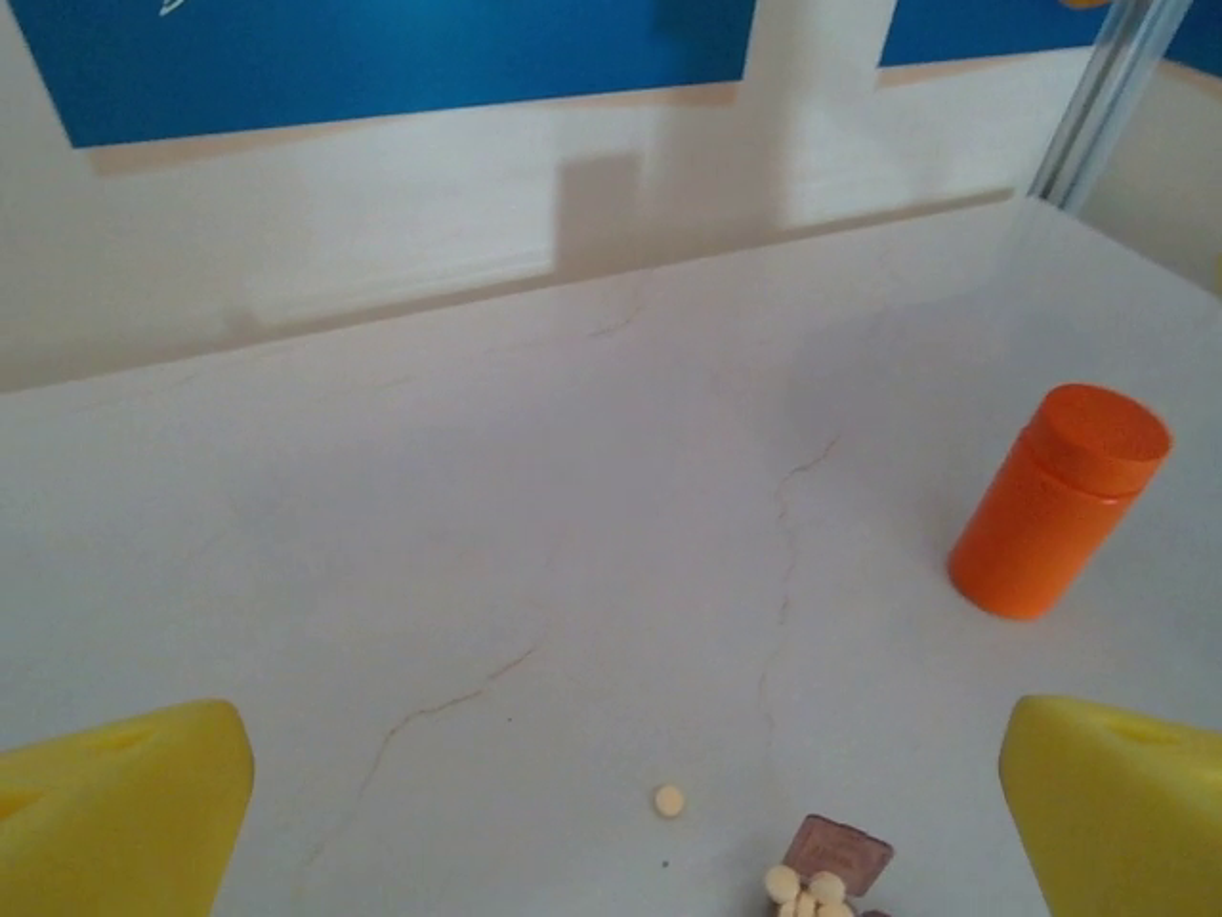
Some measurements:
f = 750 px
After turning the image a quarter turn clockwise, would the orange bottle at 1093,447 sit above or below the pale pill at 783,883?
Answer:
Below
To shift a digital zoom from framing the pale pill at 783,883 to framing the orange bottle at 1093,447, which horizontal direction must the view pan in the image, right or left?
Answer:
Right
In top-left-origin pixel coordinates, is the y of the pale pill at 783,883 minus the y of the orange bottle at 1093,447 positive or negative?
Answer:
Positive
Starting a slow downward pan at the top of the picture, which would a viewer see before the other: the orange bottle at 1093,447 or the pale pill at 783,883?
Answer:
The orange bottle
